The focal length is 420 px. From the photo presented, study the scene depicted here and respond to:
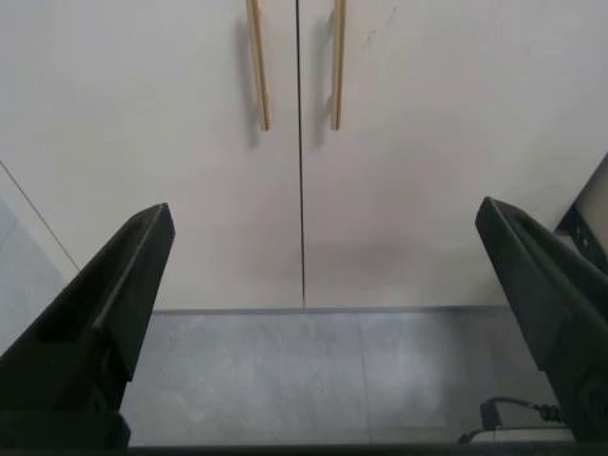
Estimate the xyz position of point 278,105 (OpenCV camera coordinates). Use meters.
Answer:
(-0.029, -0.134, 0.457)

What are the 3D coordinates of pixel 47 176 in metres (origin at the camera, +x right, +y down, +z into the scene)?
(-0.321, -0.064, 0.514)

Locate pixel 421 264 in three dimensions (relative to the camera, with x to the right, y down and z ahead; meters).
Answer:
(0.195, 0.060, 0.703)

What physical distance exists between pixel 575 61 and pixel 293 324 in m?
0.652

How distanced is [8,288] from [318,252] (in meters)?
0.449

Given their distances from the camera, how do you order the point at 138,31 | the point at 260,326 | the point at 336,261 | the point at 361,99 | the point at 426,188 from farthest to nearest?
the point at 260,326, the point at 336,261, the point at 426,188, the point at 361,99, the point at 138,31

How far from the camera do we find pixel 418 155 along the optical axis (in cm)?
52.2

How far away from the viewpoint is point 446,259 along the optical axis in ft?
2.285

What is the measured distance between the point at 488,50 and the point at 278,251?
389mm

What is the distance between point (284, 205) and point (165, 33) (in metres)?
0.262

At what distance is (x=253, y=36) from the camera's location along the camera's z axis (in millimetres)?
370

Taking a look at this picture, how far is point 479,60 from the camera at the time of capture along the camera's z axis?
42.8 cm

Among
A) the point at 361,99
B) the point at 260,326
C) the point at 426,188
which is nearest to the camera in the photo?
the point at 361,99

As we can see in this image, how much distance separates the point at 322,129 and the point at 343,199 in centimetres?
12.1

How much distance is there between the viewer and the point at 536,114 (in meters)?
0.485

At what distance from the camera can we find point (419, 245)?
663 mm

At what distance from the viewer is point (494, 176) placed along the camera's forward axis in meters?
0.559

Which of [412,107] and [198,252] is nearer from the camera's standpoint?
[412,107]

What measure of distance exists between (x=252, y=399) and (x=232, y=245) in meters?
0.326

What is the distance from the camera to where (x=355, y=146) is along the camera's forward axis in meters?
0.505

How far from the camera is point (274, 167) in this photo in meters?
0.525

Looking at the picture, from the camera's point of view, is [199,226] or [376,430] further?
[376,430]

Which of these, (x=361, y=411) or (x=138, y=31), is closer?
(x=138, y=31)
